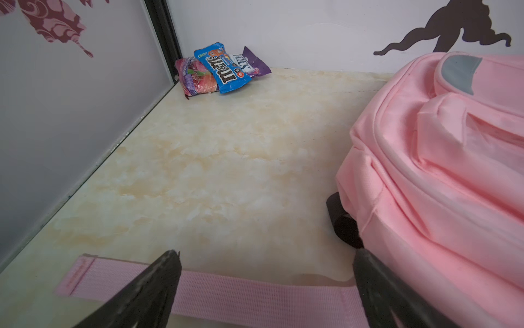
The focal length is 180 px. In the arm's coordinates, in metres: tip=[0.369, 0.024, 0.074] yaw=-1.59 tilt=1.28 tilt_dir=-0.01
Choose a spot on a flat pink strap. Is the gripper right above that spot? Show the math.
Flat pink strap: pixel (255, 295)
Where the gripper would land: (264, 293)
Gap right in the picture ≈ -0.007 m
Gap up in the picture ≈ 0.000 m
Picture right, in the arm's axes = (cos(yaw), sin(yaw)) = (cos(-1.59), sin(-1.59)) = (-0.019, -1.000)
Picture up, in the arm's axes = (-sin(yaw), cos(yaw)) = (1.000, -0.019)
Move = gap right × picture right + gap up × picture up = -0.007 × (-0.019, -1.000) + 0.000 × (1.000, -0.019) = (0.000, 0.007) m
Goal = tip + move = (0.369, 0.024) + (0.000, 0.007) = (0.369, 0.031) m
Distance to move = √(0.000² + 0.007²) = 0.007 m
Lined up (within 0.02 m)? 0.007 < 0.02, so yes
